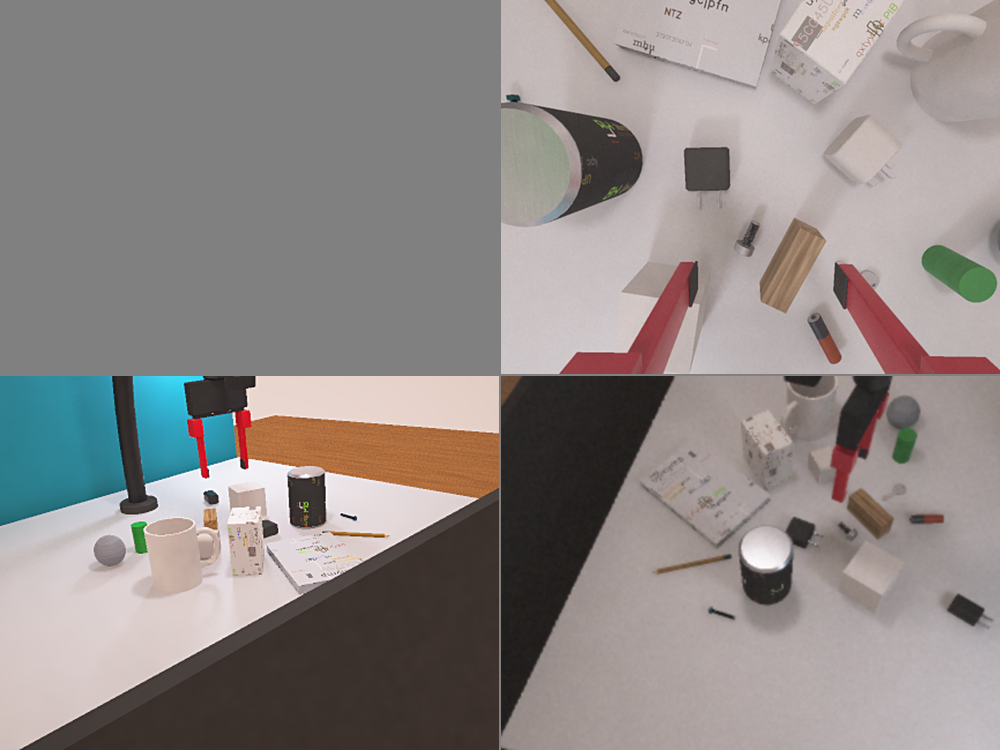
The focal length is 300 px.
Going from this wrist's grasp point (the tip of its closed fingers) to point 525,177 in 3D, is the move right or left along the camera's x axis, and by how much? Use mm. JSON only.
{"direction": "left", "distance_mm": 139}

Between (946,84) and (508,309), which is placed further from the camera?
(508,309)

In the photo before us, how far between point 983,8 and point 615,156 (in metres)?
0.28

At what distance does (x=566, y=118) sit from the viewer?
0.18m

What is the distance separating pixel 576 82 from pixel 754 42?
166mm

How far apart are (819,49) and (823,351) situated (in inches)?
10.83

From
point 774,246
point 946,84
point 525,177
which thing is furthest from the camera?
point 774,246

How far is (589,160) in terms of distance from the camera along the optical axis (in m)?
0.19

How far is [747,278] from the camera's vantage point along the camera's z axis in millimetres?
298

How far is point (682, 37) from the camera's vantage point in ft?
0.83

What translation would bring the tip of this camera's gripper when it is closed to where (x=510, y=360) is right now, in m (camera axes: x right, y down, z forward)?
(-0.259, 0.131, 0.145)

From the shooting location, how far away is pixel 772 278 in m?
0.26

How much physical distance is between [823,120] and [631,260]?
229mm

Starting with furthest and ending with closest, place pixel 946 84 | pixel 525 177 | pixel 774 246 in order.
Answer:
pixel 774 246
pixel 946 84
pixel 525 177

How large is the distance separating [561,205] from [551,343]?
220 mm

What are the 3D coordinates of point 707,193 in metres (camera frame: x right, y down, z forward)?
(-0.041, 0.006, 0.286)

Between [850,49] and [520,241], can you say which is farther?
[520,241]

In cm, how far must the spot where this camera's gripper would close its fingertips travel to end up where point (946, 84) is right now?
19.7

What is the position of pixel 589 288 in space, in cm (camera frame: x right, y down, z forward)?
(-16.1, 10.2, 30.0)

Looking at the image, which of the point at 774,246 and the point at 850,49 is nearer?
the point at 850,49

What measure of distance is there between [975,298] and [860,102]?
0.19 meters

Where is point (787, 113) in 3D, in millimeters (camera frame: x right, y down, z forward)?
(34, -68, 275)

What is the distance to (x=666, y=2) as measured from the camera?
0.25m

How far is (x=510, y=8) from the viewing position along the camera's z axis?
0.865 ft

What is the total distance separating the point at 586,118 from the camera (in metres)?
0.21

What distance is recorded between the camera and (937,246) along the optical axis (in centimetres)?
29.0

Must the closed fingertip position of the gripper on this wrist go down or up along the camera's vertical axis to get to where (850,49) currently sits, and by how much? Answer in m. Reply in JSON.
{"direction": "up", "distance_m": 0.133}
